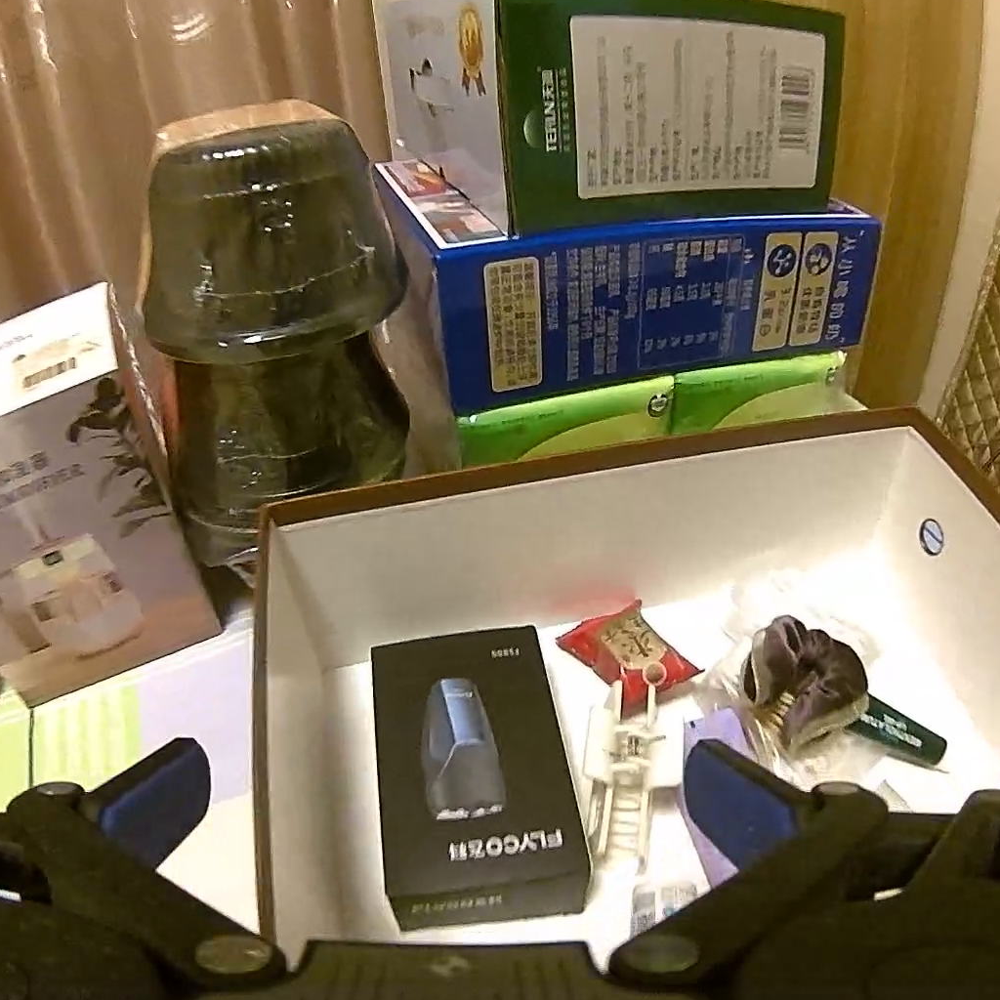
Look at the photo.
(1) Project the centers of the dark brown scrunchie and the white clip onto the image's horizontal axis. Which end of the resulting interval, left or right, comes from the white clip?
Solution: Left
(2) Suppose the arm on whichever side of the frame is closer handles the dark brown scrunchie. Is that the left-side arm?
Solution: No
(3) Someone directly behind the camera, looking where it looks, wants to face the green tube. Should they turn left or right?
Solution: Right
